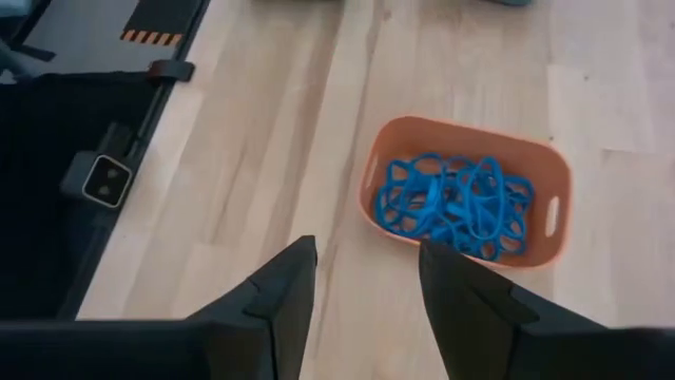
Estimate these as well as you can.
how far is the orange basket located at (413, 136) in front of gripper along the direction its pointing
Report lengths in m. A rough figure will do. Leave out the unit. 0.21
Sideways, where's the orange basket compared to the fingertips, in m? A rough figure will do. Leave out the unit. Use signs: + is right. +0.06
